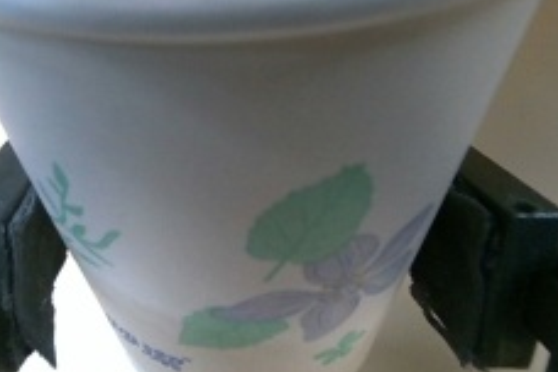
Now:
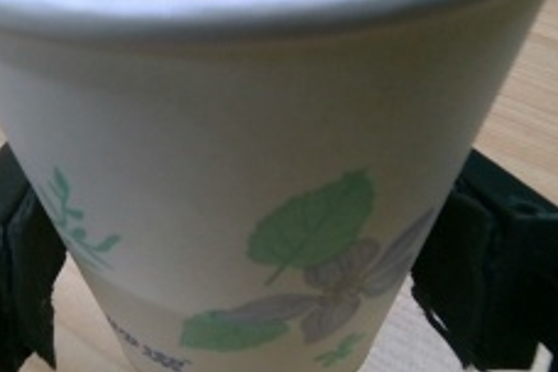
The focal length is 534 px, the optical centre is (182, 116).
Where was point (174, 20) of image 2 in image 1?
moved
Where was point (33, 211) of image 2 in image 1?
on the gripper
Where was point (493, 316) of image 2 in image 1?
on the gripper
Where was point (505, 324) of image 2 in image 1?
on the gripper
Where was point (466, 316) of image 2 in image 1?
on the gripper
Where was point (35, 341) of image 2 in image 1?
on the gripper
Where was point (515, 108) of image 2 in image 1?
out of view
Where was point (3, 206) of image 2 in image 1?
on the gripper
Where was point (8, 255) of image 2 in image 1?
on the gripper
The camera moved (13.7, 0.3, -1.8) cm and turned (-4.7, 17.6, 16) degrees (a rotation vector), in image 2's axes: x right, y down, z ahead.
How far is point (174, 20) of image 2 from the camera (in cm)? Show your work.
Same point in image 1: it moved, so can't triangulate
Depth by eye ≈ 3.4 cm
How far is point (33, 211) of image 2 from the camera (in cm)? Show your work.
Same point in image 1: it moves with the camera, so can't triangulate
Depth by eye ≈ 7.3 cm
